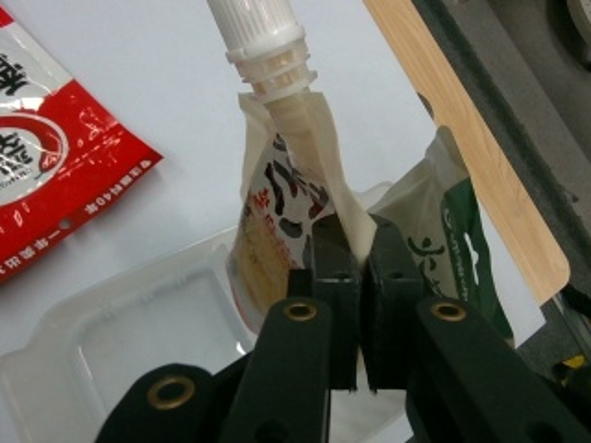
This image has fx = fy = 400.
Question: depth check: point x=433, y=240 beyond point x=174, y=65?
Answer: No

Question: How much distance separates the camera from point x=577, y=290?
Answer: ~1.132 m

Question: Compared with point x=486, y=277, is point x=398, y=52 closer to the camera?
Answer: No

